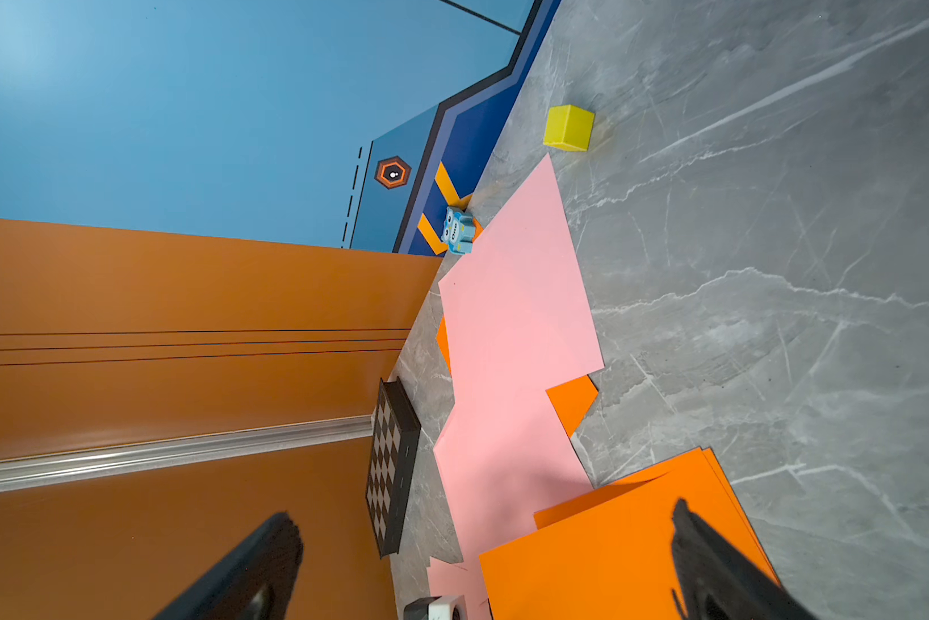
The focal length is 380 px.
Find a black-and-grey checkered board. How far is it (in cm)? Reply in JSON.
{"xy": [394, 449], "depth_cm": 72.0}
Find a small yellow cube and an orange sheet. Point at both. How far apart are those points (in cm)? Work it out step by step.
Small yellow cube: pixel (568, 130), depth ≈ 32.8 cm
Orange sheet: pixel (580, 582), depth ≈ 30.1 cm
Gap in the image plane ≈ 34.4 cm
Depth gap = 32.8 - 30.1 = 2.7 cm
Straight-line distance = sqrt(gap in the image plane^2 + depth gap^2) = sqrt(34.4^2 + 2.7^2) = 34.5 cm
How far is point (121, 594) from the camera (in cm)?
71.6
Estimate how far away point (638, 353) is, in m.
0.29
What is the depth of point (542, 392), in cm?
39.6
